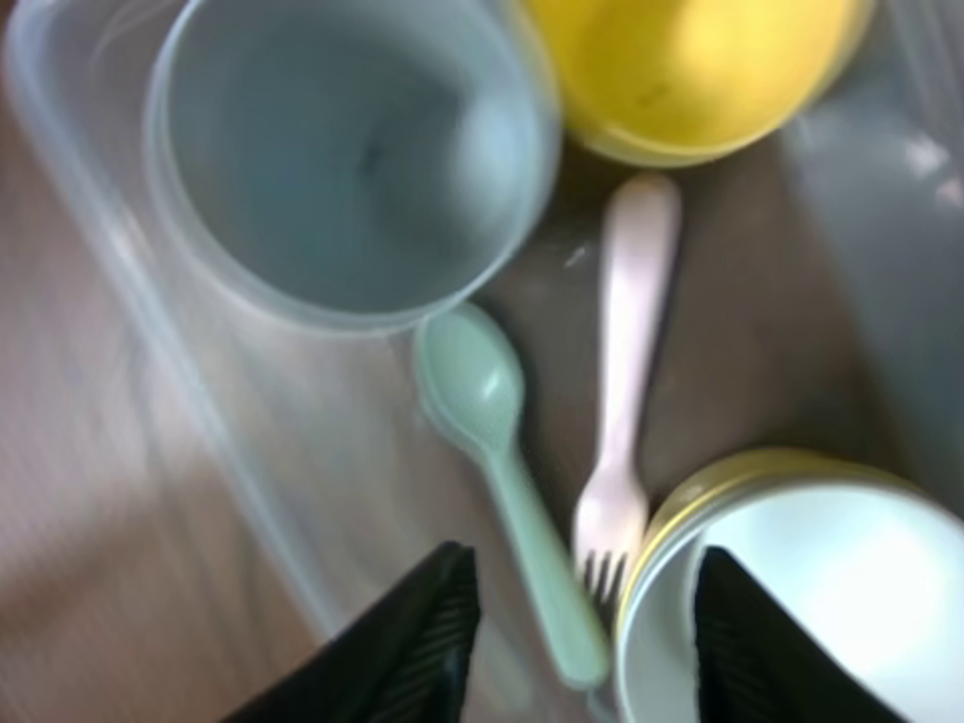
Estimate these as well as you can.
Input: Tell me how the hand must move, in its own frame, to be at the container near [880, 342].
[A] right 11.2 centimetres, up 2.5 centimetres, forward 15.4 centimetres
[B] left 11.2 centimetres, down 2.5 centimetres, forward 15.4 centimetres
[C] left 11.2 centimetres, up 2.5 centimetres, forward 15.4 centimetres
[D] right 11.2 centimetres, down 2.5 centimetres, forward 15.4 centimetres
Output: D
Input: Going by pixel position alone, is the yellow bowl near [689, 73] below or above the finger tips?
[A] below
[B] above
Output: B
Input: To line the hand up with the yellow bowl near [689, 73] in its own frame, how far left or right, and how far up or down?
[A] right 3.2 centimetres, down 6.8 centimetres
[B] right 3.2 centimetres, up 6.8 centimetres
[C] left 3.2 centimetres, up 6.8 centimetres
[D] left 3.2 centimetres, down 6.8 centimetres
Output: B
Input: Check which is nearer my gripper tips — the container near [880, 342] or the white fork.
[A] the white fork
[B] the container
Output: A
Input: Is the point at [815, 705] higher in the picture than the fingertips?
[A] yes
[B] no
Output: B
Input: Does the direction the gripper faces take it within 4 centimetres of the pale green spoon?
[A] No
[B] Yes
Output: A
